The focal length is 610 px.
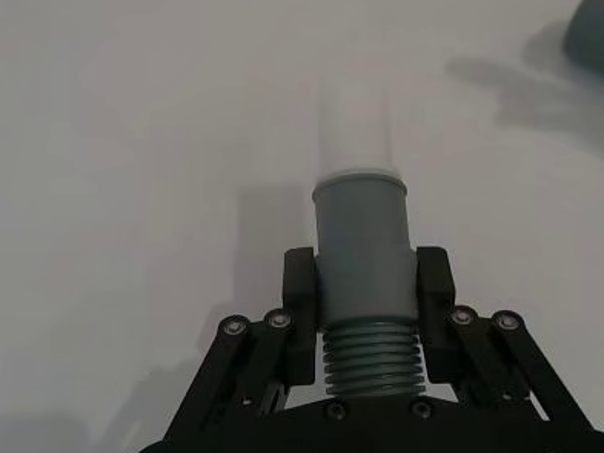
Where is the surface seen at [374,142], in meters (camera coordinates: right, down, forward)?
(0.019, -0.023, 0.160)

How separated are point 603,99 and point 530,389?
0.152m

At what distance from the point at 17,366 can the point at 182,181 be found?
0.272 ft

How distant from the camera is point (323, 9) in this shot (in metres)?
0.263

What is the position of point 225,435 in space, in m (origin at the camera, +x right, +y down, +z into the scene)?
(-0.013, 0.036, 0.106)

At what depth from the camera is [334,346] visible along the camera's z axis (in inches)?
5.88

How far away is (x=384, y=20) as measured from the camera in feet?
0.844

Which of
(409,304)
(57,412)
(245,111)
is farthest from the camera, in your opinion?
(245,111)

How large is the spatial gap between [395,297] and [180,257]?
9.7cm

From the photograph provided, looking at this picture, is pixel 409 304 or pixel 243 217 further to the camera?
pixel 243 217

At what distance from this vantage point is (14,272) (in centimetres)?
22.1

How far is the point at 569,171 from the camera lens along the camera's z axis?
21.8cm

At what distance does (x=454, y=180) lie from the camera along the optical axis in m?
0.221

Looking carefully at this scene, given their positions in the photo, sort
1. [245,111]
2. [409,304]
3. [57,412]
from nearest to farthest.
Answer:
[409,304], [57,412], [245,111]

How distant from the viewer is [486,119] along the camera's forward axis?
230 millimetres

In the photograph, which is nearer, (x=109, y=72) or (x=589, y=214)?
(x=589, y=214)

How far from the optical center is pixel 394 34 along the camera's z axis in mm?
253

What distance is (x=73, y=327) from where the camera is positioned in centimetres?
21.1

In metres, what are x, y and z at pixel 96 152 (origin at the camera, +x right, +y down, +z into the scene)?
(-0.080, -0.029, 0.240)

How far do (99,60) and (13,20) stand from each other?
4.9 centimetres

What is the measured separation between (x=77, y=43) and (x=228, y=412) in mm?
201

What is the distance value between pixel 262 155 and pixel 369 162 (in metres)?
0.083
